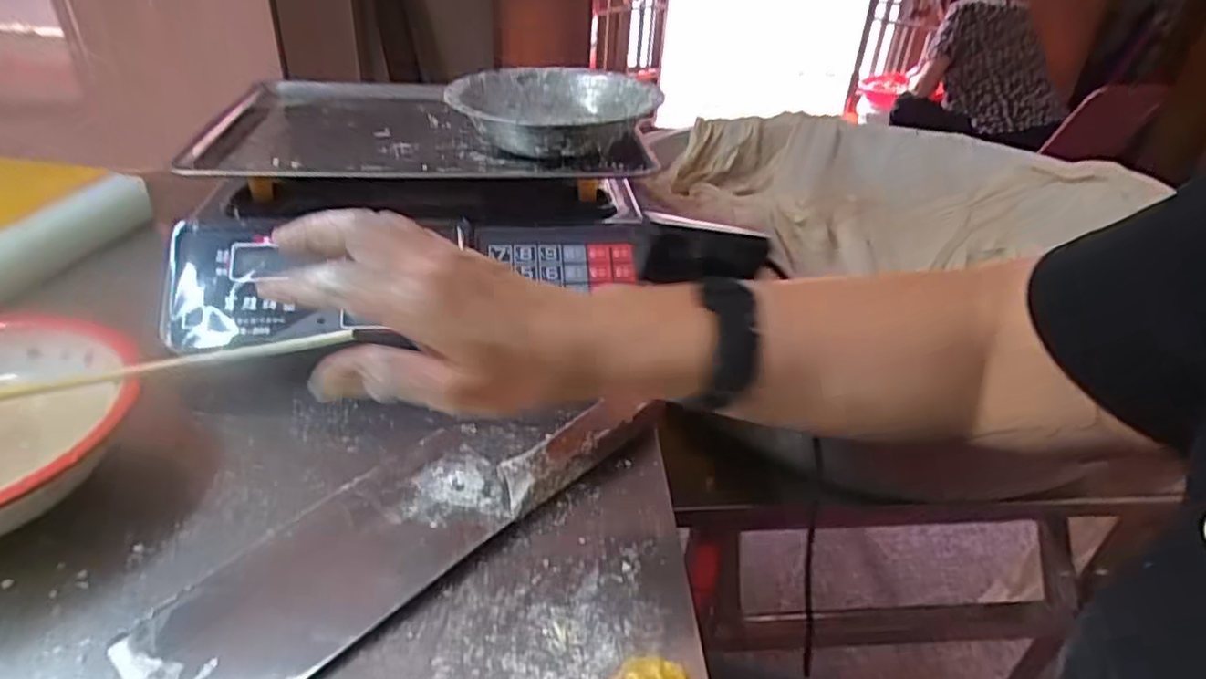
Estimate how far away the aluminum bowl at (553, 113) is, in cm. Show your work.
Edge pixels: (443, 99), (664, 99)
Physical size ≈ 17.5 cm
Apparent size = 664 − 443 = 221 px
Focal length ≈ 700 px
Depth = focal length × physical size / apparent size = 700 × 17.5 / 221 = 55.4 cm
